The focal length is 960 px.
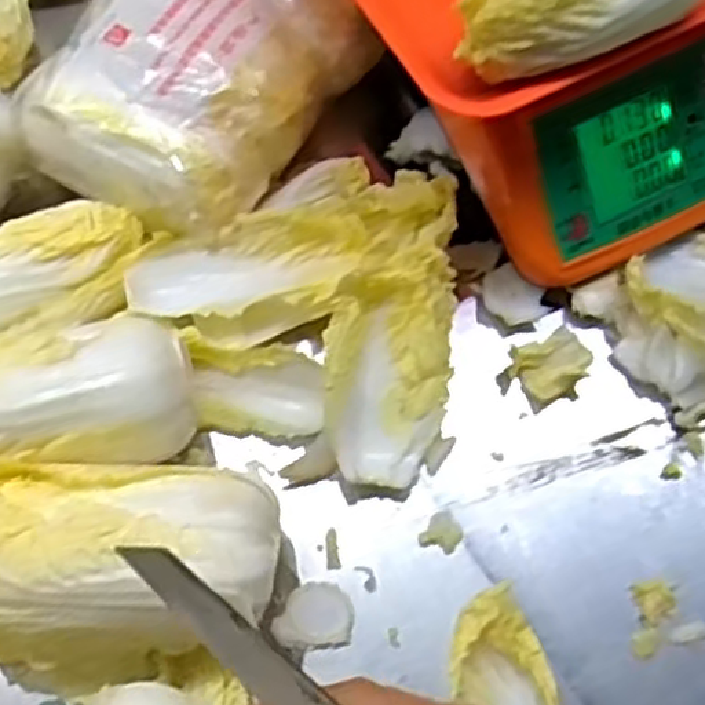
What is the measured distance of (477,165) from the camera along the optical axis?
0.477m

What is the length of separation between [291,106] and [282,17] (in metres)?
0.050

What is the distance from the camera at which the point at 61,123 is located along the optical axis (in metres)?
0.470

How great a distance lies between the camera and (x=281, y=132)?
493 millimetres

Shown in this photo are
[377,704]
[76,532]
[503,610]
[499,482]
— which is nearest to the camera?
[377,704]

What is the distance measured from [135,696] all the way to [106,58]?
1.026ft

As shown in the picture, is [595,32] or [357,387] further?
[357,387]

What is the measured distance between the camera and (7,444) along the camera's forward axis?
1.294 feet

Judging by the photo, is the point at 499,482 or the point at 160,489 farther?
the point at 499,482

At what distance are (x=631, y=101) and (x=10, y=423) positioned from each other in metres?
0.323

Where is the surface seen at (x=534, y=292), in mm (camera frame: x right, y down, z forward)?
(95, -31, 498)

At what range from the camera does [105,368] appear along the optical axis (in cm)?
40.4

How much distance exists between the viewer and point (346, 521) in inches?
18.15

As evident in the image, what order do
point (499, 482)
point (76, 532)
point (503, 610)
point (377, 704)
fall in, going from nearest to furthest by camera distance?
1. point (377, 704)
2. point (76, 532)
3. point (503, 610)
4. point (499, 482)

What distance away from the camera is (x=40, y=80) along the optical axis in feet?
1.554

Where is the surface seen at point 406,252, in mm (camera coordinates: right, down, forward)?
(26, -47, 453)

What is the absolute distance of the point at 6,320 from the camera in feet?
1.514

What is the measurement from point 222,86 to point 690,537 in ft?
1.037

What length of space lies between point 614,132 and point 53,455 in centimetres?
30.3

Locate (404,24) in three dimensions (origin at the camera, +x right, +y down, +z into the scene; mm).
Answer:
(23, -145, 423)

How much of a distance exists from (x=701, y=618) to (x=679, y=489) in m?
0.060

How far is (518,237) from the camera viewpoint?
47.4 centimetres
